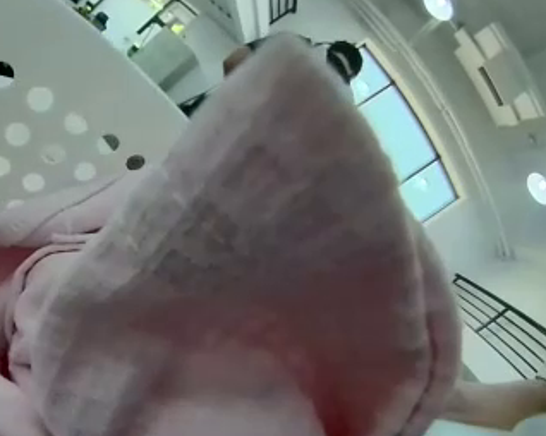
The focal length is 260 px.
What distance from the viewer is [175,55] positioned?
4.413 metres

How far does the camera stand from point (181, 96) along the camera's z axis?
15.814 feet

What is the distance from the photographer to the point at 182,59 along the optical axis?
4429 millimetres

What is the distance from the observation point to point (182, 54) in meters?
4.422

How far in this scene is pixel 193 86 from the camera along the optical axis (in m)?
4.821

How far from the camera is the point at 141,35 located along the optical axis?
4709mm

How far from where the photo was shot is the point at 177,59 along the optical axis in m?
4.423
